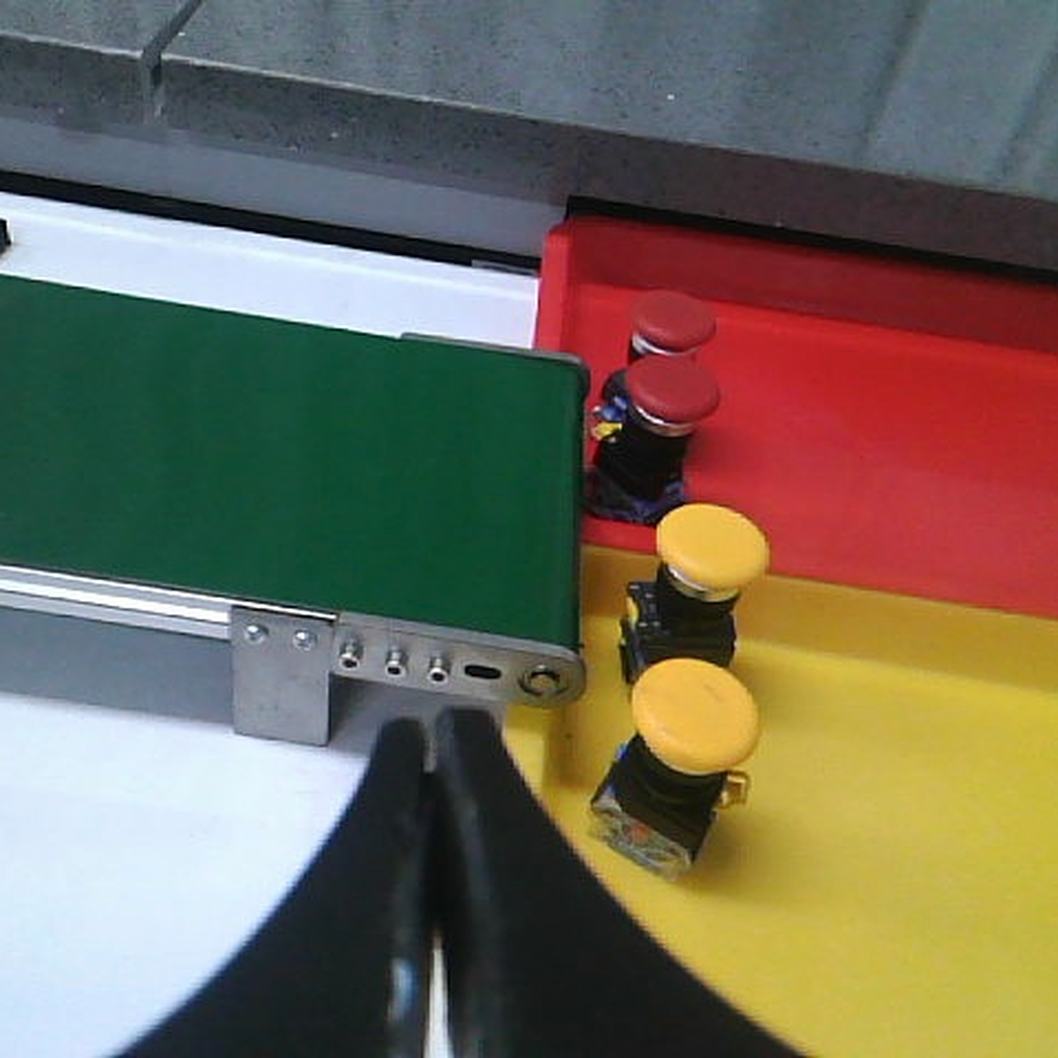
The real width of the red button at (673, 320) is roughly 3.5 cm.
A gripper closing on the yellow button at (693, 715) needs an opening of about 3.6 cm.
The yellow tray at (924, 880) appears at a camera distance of 36.8 cm.
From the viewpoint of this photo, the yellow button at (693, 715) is 31.8 cm away.
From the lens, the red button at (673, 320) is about 45.9 cm away.
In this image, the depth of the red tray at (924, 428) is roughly 54.6 cm.
